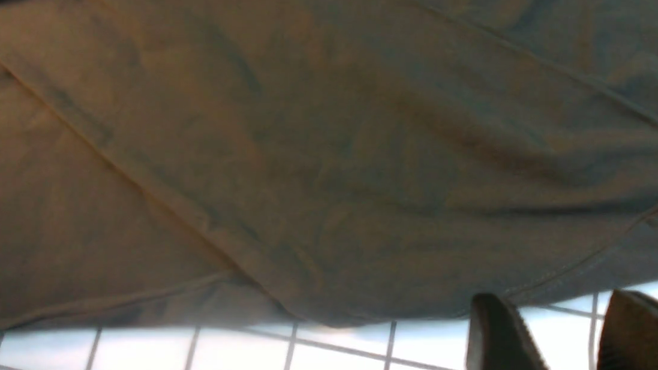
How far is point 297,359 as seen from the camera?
27.0 cm

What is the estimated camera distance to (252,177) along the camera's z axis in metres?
0.293

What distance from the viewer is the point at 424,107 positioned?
0.298 meters

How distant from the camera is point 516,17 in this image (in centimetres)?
30.8

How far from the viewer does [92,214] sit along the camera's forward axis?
29.4 centimetres

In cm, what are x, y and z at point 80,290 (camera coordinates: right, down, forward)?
(-12.6, 5.4, 28.4)

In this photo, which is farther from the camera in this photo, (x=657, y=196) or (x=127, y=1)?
(x=127, y=1)

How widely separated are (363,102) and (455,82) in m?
0.053

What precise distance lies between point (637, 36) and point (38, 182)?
0.338 metres

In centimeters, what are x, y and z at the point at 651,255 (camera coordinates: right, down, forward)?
(16.4, 3.6, 26.9)

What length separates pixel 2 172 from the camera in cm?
30.3

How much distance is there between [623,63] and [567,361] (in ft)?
0.542

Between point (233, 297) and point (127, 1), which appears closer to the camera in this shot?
point (233, 297)

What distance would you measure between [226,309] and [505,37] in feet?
0.698

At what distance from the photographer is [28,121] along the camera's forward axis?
310mm

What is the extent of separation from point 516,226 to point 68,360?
23.5 cm

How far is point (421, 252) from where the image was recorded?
27.7cm

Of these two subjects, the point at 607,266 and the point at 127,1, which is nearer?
the point at 607,266

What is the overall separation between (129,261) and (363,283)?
0.121m

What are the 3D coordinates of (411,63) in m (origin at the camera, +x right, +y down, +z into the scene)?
(0.047, -0.069, 0.305)

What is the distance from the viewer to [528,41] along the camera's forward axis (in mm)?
304
